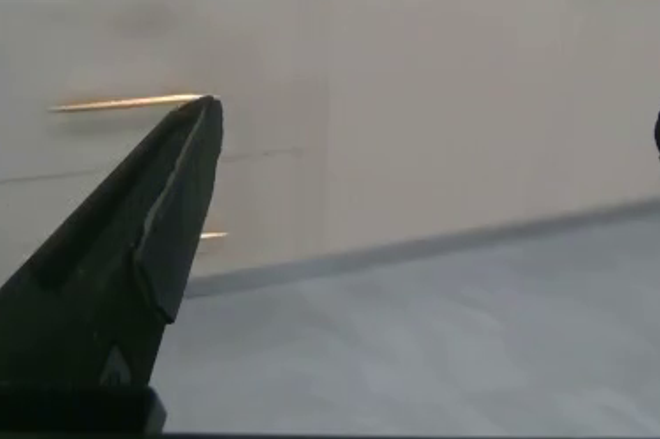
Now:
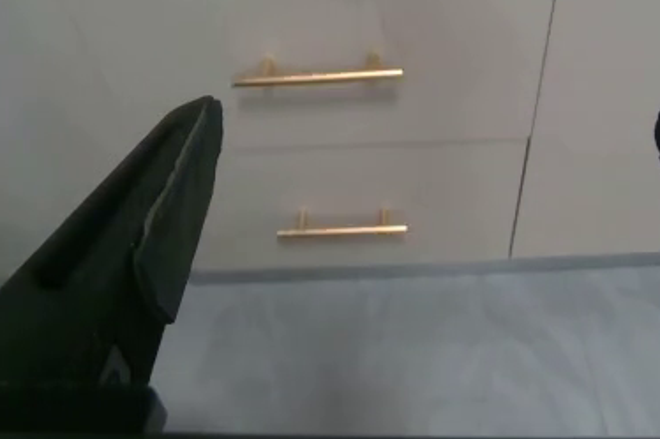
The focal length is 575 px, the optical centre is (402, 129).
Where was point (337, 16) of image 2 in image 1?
[142, 52]
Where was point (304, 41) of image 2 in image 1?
[114, 72]
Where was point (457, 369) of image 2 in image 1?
[267, 358]
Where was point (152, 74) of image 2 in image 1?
out of view
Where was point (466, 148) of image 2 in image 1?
[257, 159]
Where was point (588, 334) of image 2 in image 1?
[374, 311]
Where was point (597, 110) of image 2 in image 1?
[355, 121]
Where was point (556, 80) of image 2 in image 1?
[321, 98]
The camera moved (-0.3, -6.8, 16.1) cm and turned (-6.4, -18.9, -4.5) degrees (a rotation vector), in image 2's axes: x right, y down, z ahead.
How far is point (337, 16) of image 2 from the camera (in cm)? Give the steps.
Match in image 1: (142, 52)
Lens distortion: small
Without the rotation = (142, 52) rotated by (6.4, 18.9, 4.5) degrees = (353, -18)
Shift in y = -18 - 16 = -34 px
Pixels from centre = -18 - 129 = -147 px
Depth = (focal length * move down - pixels from centre * move ahead) / shift = (575 * (-6.8) - (-147) * 16.1) / (-34) = (-3910 - (-2366.7)) / (-34) = -1543.3 / (-34) = 45.4 cm
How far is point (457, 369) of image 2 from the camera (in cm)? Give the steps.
Match in image 1: (267, 358)
Lens distortion: small
Without the rotation = (267, 358) rotated by (6.4, 18.9, 4.5) degrees = (447, 278)
Shift in y = 278 - 369 = -91 px
Pixels from centre = 278 - 129 = 149 px
Depth = (focal length * move down - pixels from centre * move ahead) / shift = (575 * (-6.8) - 149 * 16.1) / (-91) = (-3910 - 2398.9) / (-91) = -6308.9 / (-91) = 69.3 cm
